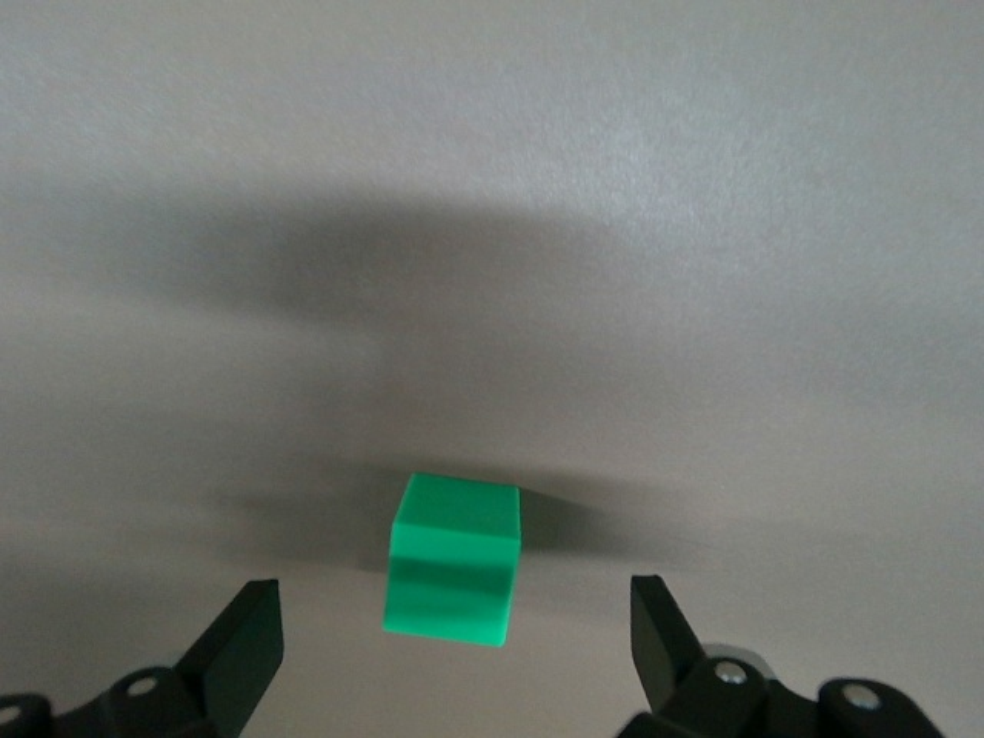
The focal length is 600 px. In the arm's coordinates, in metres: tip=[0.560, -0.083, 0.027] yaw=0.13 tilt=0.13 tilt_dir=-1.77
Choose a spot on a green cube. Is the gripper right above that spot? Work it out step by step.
Green cube: at (455, 526)
Where the gripper would land: (456, 586)
Error right in the picture ≈ -0.001 m
Error up in the picture ≈ 0.016 m
Picture right, in the arm's axes = (cos(yaw), sin(yaw)) = (cos(0.13), sin(0.13)) = (0.992, 0.130)
Picture up, in the arm's axes = (-sin(yaw), cos(yaw)) = (-0.130, 0.992)
Move = error right * picture right + error up * picture up = -0.001 * (0.992, 0.130) + 0.016 * (-0.130, 0.992) = (-0.003, 0.016) m
New position = tip + move = (0.560, -0.083) + (-0.003, 0.016) = (0.557, -0.067) m
Distance to move = sqrt((-0.003)^2 + 0.016^2) = 0.016 m
Lined up (within 0.02 m)? 0.016 < 0.02, so yes
